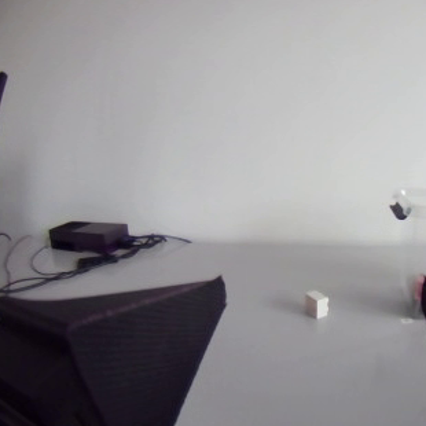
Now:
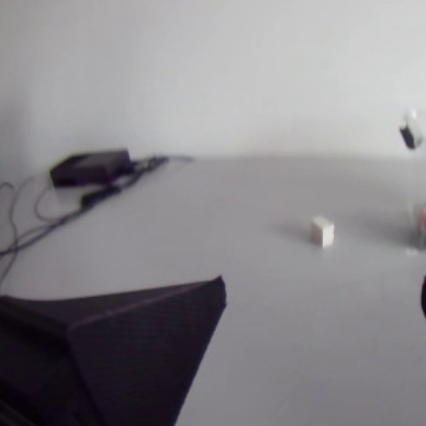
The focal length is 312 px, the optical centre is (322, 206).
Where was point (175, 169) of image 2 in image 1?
[172, 249]
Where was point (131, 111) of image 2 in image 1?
[133, 187]
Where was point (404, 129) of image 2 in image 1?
[394, 205]
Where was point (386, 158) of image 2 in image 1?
[378, 244]
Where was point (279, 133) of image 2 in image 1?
[275, 220]
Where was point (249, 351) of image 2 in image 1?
[239, 409]
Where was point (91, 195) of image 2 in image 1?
[88, 259]
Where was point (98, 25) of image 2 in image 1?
[109, 97]
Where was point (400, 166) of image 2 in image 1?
[392, 250]
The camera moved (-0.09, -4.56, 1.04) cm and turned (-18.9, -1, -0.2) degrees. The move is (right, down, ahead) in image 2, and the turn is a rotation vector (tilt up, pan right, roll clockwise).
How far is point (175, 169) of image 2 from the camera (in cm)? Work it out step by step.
In image 1: (172, 249)
Lens distortion: too large to triangulate
Estimated depth ≈ 73.6 cm
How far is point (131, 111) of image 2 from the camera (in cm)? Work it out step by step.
In image 1: (133, 187)
Lens distortion: too large to triangulate
Estimated depth ≈ 71.6 cm
